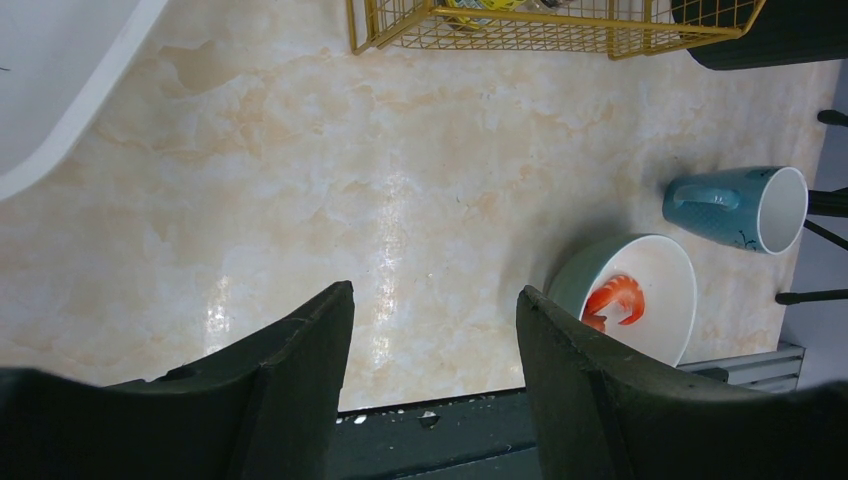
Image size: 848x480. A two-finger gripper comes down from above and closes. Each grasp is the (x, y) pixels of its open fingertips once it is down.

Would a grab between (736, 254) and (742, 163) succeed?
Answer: Yes

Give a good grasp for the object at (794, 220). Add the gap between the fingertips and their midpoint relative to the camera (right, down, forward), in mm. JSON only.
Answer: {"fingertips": [[739, 254], [743, 163]], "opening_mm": 90, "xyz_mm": [302, -29, 416]}

